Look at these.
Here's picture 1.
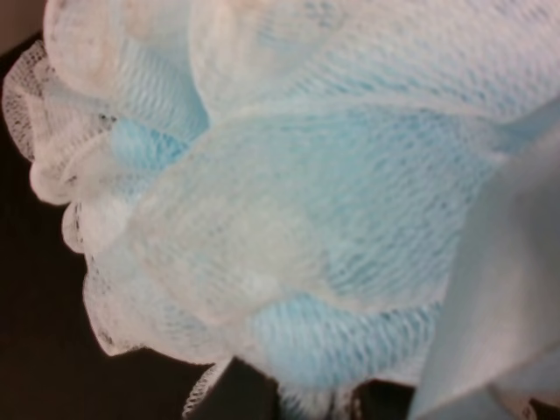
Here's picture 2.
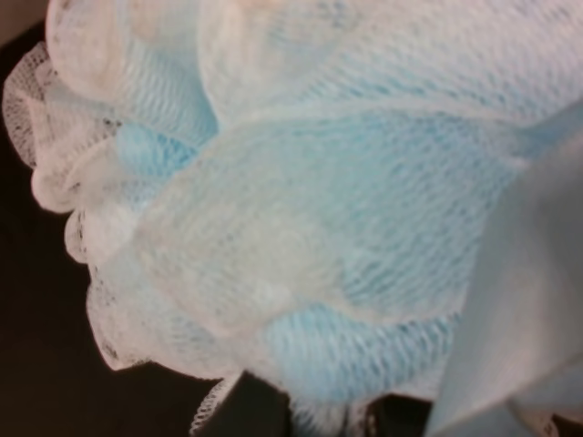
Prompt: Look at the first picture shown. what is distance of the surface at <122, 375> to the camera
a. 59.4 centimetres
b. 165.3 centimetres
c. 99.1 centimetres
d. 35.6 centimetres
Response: d. 35.6 centimetres

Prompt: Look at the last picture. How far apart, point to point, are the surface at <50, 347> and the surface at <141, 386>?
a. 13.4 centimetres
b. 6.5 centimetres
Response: b. 6.5 centimetres

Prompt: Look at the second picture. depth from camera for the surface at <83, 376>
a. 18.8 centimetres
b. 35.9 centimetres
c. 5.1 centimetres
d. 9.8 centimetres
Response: b. 35.9 centimetres

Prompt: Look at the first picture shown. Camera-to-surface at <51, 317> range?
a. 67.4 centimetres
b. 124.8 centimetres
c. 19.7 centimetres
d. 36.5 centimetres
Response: d. 36.5 centimetres

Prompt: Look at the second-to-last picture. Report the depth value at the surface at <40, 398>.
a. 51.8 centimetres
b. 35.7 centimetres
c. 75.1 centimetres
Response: b. 35.7 centimetres

